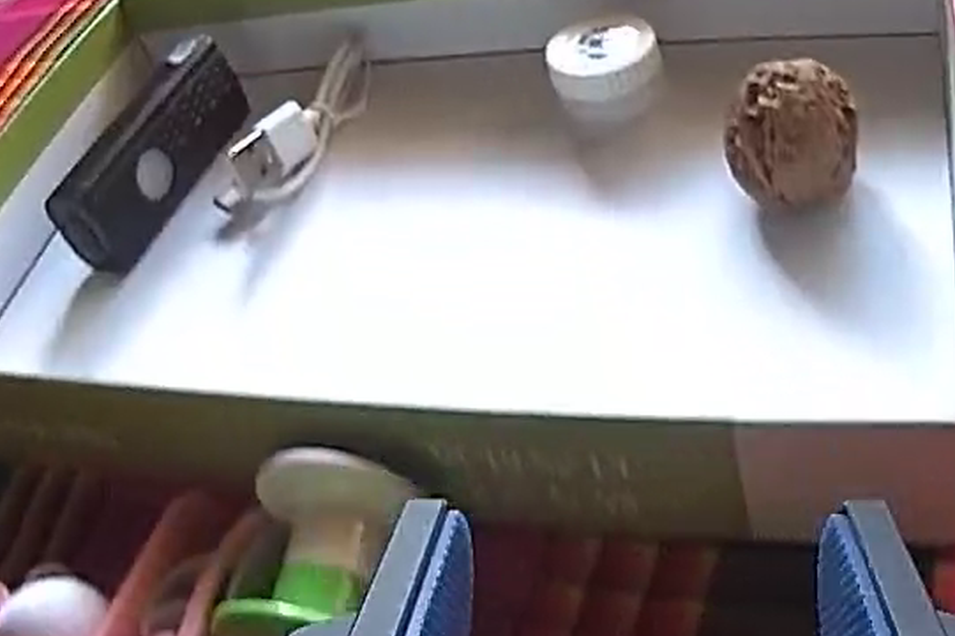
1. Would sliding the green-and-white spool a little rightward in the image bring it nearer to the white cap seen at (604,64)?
yes
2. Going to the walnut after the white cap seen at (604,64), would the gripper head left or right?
right
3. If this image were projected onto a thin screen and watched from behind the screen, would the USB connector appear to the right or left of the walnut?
right
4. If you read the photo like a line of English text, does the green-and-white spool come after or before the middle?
before
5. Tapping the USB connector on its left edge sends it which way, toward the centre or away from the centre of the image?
toward the centre
